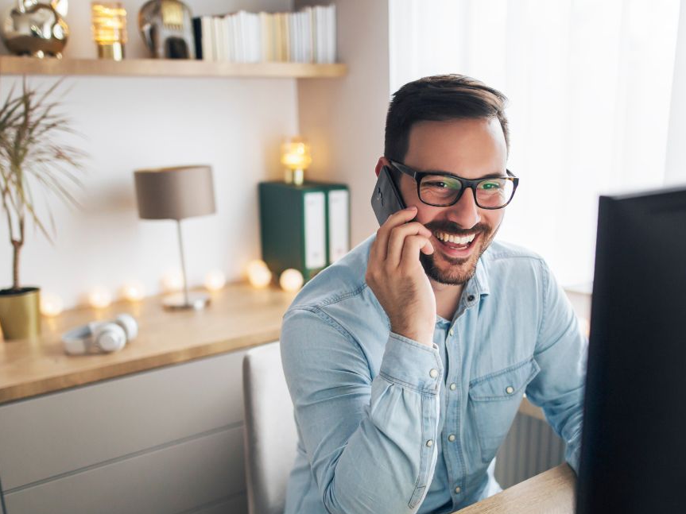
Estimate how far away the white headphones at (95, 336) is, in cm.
190.8
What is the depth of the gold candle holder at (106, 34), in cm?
215.6
